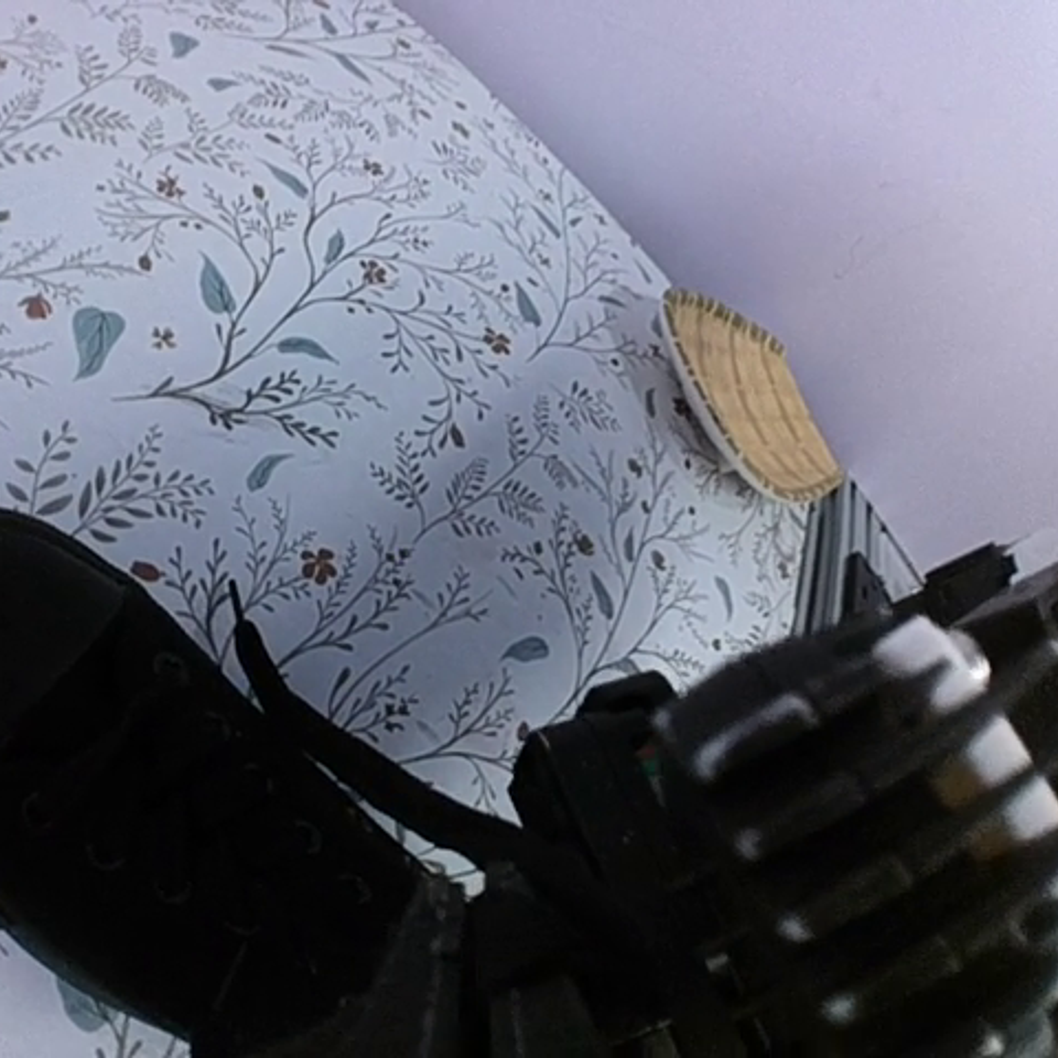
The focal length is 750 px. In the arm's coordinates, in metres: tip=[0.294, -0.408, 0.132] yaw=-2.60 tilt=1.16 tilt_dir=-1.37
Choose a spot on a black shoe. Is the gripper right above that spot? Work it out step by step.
Black shoe: pixel (133, 821)
Spot straight below the gripper: (256, 914)
Error right in the image ≈ -0.030 m
Error up in the image ≈ 0.017 m
Image right, in the arm's axes = (cos(yaw), sin(yaw)) = (cos(-2.60), sin(-2.60)) = (-0.857, -0.516)
Image up, in the arm's axes = (-sin(yaw), cos(yaw)) = (0.516, -0.857)
Move = error right × image right + error up × image up = -0.030 × (-0.857, -0.516) + 0.017 × (0.516, -0.857) = (0.034, 0.001) m
Goal = tip + move = (0.294, -0.408) + (0.034, 0.001) = (0.328, -0.407) m
Length of the move = √(0.034² + 0.001²) = 0.034 m
Lined up (within 0.02 m)? 0.034 ≥ 0.02, so no
